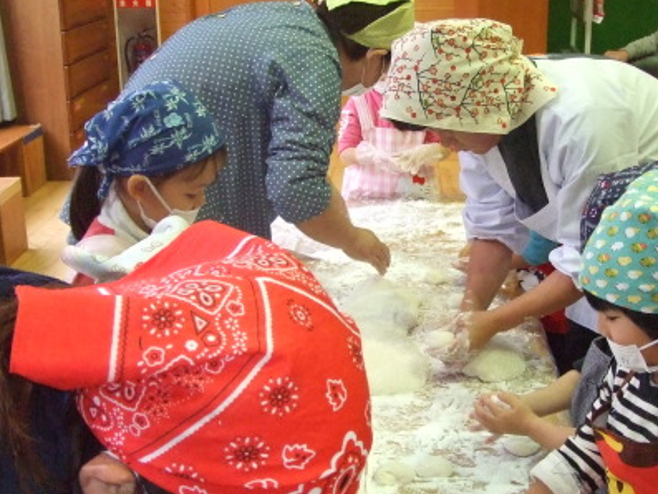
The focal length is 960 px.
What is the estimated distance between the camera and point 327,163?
1924 millimetres

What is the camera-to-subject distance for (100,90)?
5876 mm

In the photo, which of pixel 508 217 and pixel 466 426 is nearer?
pixel 466 426

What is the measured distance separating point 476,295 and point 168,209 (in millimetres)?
752

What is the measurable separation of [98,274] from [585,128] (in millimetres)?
908

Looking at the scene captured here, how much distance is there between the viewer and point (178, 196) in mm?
1601

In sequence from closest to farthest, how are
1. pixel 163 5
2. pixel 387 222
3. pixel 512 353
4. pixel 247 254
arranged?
1. pixel 247 254
2. pixel 512 353
3. pixel 387 222
4. pixel 163 5

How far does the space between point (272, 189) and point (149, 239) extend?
59 centimetres

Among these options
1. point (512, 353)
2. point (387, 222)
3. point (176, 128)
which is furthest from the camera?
point (387, 222)

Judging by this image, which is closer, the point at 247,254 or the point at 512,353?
the point at 247,254

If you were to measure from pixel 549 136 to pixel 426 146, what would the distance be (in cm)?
102

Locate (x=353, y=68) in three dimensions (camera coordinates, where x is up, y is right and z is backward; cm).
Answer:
(38, 5, -208)

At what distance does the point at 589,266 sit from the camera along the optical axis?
1264mm

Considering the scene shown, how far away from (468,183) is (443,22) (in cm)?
47

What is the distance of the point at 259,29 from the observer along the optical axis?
1884mm

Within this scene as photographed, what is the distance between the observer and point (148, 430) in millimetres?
655

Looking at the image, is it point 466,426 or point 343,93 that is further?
point 343,93

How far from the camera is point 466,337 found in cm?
176

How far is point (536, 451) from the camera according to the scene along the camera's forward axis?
1.50m

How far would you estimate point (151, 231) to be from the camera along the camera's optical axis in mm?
1575

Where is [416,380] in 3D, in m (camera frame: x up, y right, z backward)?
(-0.24, 0.16, -1.72)

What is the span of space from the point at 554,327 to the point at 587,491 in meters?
0.99

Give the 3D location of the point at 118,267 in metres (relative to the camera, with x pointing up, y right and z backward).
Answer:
(-0.03, -0.26, -1.19)
